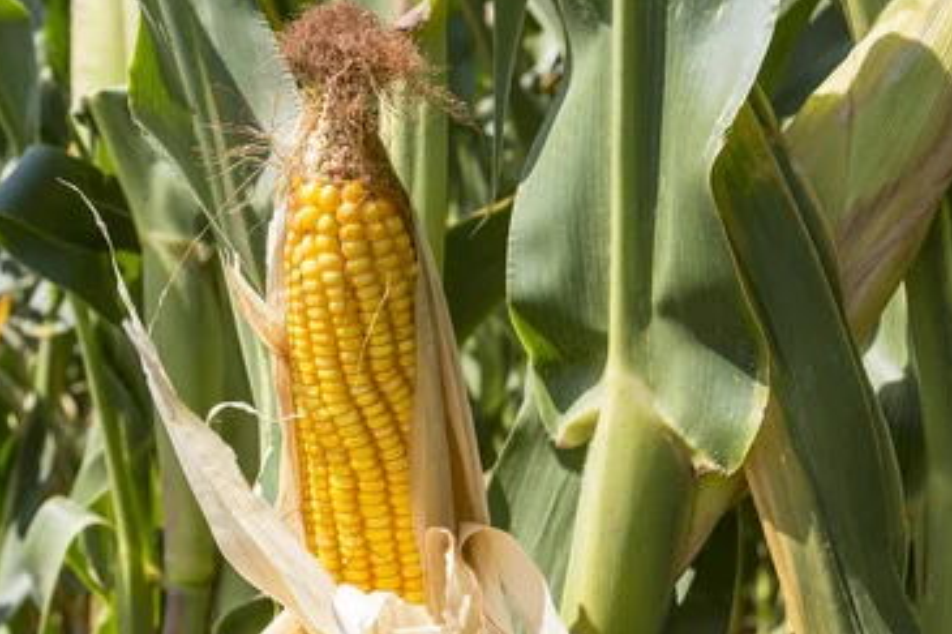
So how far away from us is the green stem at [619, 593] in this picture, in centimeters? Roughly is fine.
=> Somewhere near 80 cm.
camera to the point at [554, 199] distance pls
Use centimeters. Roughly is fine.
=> Estimated at 83 cm.
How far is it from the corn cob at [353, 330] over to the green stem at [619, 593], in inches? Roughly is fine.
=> approx 5 in
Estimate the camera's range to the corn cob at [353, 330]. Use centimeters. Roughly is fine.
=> The corn cob at [353, 330] sits about 78 cm away.
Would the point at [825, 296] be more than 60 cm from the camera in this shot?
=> Yes.
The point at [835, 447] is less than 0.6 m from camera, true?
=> No.
